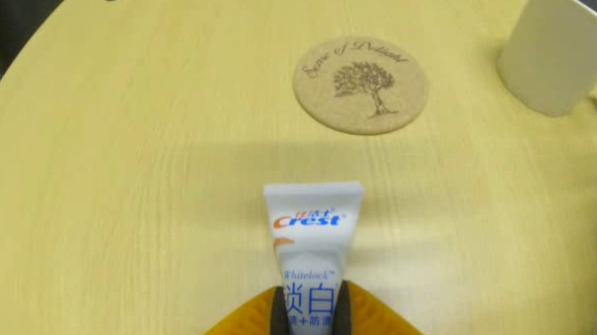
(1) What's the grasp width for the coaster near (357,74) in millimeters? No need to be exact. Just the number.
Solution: 93
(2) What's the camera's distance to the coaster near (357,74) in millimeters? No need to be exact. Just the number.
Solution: 216
